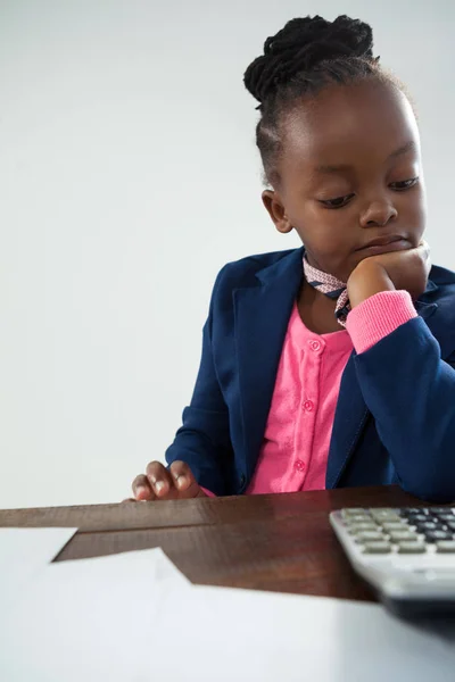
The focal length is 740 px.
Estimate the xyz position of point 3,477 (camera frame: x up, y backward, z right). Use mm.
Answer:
(-365, -1958, -595)

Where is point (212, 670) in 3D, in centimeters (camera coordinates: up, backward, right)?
(-13, -29, -1)

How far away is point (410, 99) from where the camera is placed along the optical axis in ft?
2.77

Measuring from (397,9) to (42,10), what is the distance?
0.91 m

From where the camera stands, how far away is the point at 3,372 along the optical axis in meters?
1.94

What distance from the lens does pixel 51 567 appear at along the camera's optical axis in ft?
1.44

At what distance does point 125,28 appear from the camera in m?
1.90

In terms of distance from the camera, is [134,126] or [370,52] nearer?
[370,52]

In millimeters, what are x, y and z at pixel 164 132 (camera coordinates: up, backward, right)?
(537, -1894, -162)

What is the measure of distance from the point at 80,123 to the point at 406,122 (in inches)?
51.1

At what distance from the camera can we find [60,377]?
1916 millimetres

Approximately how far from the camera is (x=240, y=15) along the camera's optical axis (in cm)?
190

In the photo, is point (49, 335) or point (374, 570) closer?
point (374, 570)

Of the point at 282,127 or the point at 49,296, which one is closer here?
the point at 282,127

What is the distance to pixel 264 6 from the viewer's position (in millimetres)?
1891

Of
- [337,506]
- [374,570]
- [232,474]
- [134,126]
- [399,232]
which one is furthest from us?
[134,126]

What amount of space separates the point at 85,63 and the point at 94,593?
5.76 ft

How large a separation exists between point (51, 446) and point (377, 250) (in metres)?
1.35

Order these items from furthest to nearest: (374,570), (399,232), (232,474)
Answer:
(232,474), (399,232), (374,570)

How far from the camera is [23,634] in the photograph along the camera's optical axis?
0.34 metres

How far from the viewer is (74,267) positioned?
192cm

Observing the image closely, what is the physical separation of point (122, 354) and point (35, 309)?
25cm

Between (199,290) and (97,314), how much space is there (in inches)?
10.8
